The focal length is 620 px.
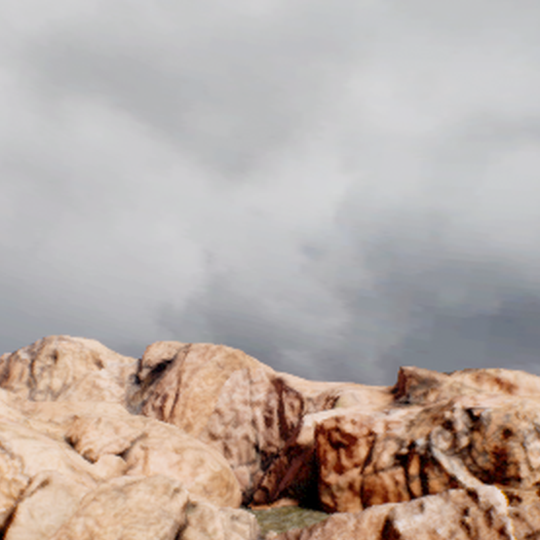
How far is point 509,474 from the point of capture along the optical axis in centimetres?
5904

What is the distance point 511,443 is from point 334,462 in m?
20.6

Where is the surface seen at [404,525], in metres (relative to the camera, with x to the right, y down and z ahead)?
(2.75, 5.34, 12.18)

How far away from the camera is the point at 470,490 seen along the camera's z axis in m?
12.7

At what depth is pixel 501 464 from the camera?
2368 inches

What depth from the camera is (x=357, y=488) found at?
66.2 metres

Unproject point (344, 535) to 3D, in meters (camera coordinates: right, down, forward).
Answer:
(1.58, 5.79, 12.67)

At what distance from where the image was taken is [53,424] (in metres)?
75.3

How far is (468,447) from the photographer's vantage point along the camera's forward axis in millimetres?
63487

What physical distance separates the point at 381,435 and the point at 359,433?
3367 mm

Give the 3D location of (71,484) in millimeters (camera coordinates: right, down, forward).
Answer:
(-5195, 5721, 15415)

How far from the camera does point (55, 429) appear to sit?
73.6m

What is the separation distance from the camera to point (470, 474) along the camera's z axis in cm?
6201

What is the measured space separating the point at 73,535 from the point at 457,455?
58297mm

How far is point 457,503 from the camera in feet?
41.5
